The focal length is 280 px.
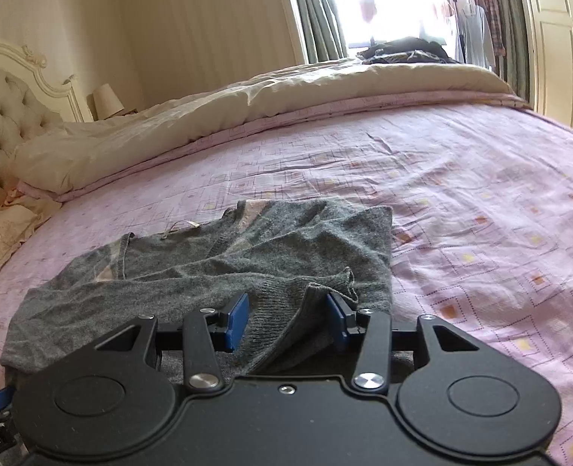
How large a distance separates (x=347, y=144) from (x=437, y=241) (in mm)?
269

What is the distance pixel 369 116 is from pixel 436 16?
2.102 m

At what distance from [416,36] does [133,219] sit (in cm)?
256.9

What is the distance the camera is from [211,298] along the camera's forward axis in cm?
18.0

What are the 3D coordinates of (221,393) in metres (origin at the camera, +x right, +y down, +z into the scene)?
(-0.014, 0.035, 0.053)

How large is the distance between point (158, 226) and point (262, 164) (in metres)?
0.185

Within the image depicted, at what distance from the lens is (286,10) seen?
1495 mm

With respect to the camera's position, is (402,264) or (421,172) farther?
(421,172)

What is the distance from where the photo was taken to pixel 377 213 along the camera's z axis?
0.749 feet

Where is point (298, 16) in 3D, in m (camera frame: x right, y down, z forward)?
(0.087, -1.594, 1.614)

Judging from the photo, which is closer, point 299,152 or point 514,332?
point 514,332

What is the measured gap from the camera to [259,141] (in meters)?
0.562

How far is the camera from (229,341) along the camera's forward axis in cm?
9.5

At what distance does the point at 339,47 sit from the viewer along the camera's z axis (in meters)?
1.934

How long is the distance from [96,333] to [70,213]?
1.785 feet

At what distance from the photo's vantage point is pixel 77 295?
0.233 meters

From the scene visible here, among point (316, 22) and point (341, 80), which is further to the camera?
point (316, 22)

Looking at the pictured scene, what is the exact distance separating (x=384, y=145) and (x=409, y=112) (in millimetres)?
228

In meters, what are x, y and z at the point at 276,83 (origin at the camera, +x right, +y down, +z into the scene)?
(-0.025, -0.370, 0.627)

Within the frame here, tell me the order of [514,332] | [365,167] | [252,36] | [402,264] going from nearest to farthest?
[514,332] < [402,264] < [365,167] < [252,36]

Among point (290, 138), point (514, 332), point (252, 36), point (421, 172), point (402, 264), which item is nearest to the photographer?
point (514, 332)

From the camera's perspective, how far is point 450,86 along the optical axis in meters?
0.584

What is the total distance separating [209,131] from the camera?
0.637m
